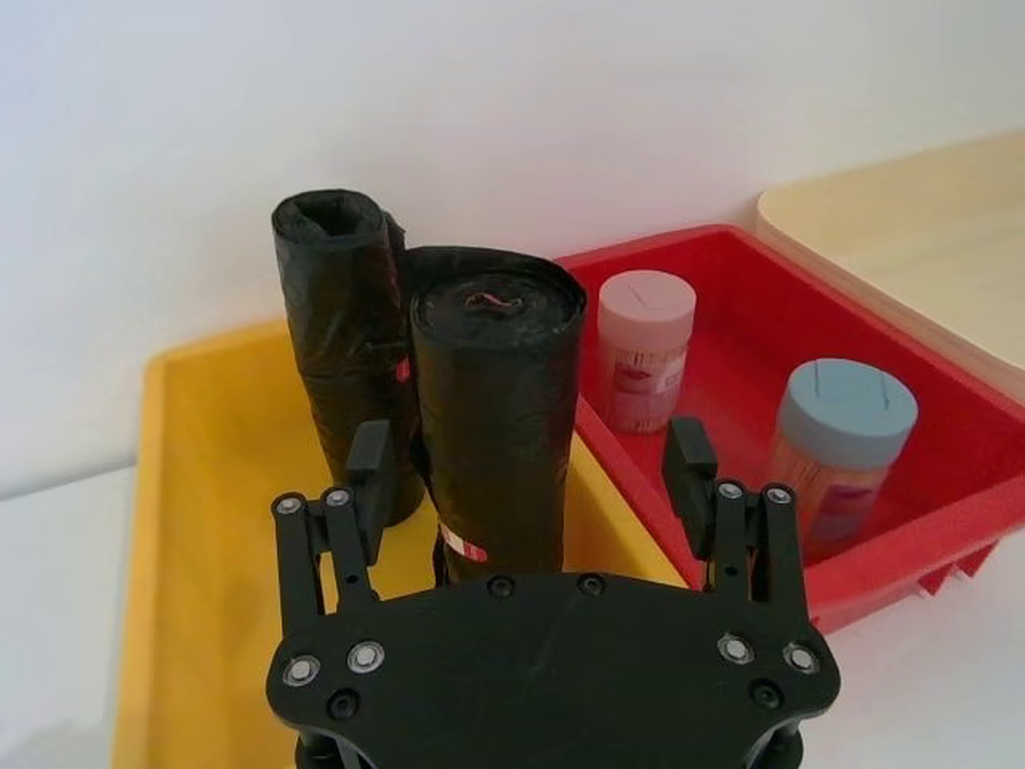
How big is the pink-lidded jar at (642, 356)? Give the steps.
True size ≈ 9.4 cm
Edges: (636, 431), (650, 271)
Size in pixels = √((650 − 636)² + (431 − 271)²) = 161 px
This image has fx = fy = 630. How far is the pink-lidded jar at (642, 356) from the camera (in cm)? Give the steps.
Distance from the camera = focal length × true size ÷ size in pixels = 630 × 9.4 ÷ 161 = 36.8 cm
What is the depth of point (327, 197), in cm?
25.2
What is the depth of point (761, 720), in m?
0.099
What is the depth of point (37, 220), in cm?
30.0
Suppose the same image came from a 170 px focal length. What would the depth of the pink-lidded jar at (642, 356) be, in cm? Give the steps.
Distance from the camera = focal length × true size ÷ size in pixels = 170 × 9.4 ÷ 161 = 9.9 cm
